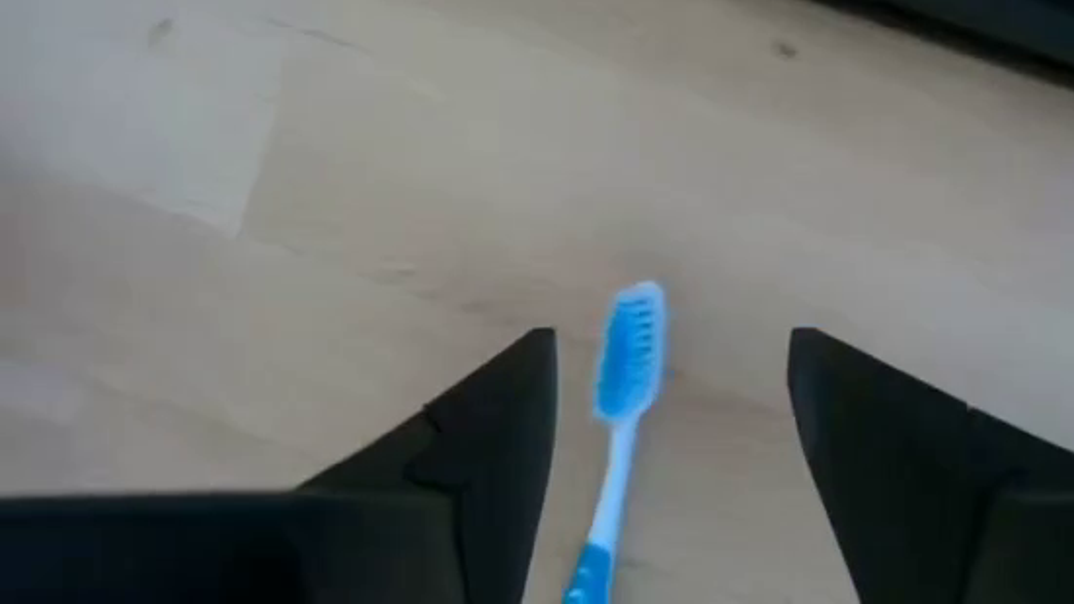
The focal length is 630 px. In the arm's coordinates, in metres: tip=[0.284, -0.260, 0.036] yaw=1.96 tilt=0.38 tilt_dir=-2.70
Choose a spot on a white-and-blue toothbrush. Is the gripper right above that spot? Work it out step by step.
White-and-blue toothbrush: at (634, 347)
Where the gripper would land: (668, 326)
Offset right in the image ~ -0.009 m
Offset up in the image ~ -0.005 m
Image right, in the arm's axes = (cos(yaw), sin(yaw)) = (cos(1.96), sin(1.96)) = (-0.379, 0.925)
Image up, in the arm's axes = (-sin(yaw), cos(yaw)) = (-0.925, -0.379)
Move = offset right * image right + offset up * image up = -0.009 * (-0.379, 0.925) + (-0.005) * (-0.925, -0.379) = (0.008, -0.006) m
Goal = tip + move = (0.284, -0.260) + (0.008, -0.006) = (0.292, -0.266) m
Distance to move = sqrt(0.008**2 + (-0.006)**2) = 0.010 m
Lined up (within 0.02 m)? 0.010 < 0.02, so yes
